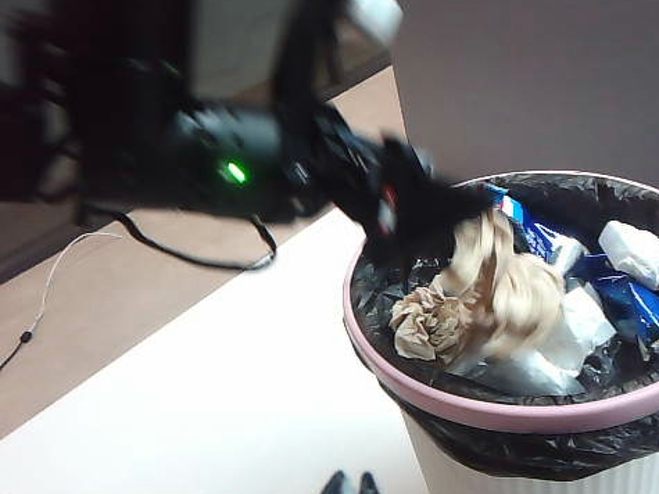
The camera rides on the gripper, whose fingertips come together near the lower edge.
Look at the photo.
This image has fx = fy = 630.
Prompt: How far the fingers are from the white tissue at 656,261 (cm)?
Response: 33.6 centimeters in a straight line.

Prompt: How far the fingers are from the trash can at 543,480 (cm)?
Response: 27.2 centimeters in a straight line.

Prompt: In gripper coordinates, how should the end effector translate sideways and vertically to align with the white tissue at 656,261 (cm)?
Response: The gripper should go 15.7 centimeters to the right and 13.7 centimeters down.

